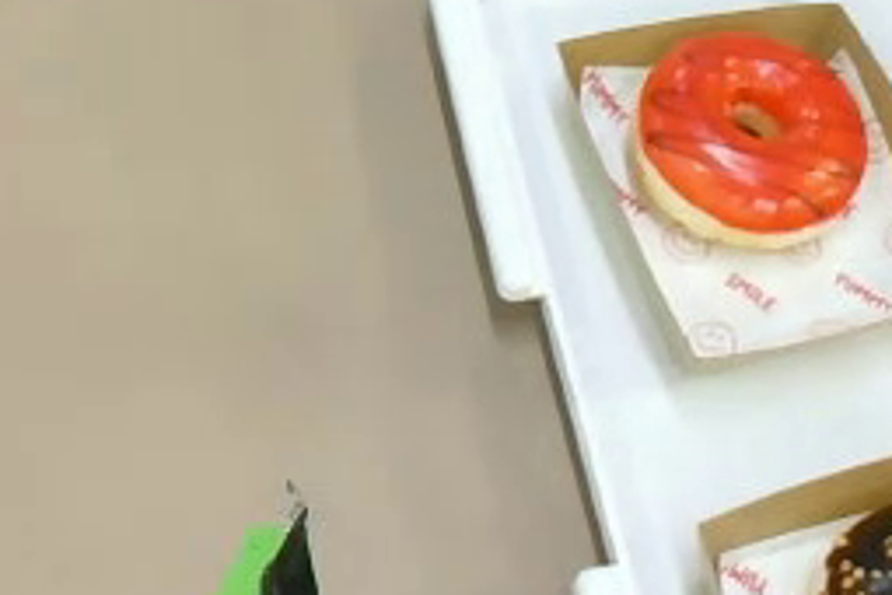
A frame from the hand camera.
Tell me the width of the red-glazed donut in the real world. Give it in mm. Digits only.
88

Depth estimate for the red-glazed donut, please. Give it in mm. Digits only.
477

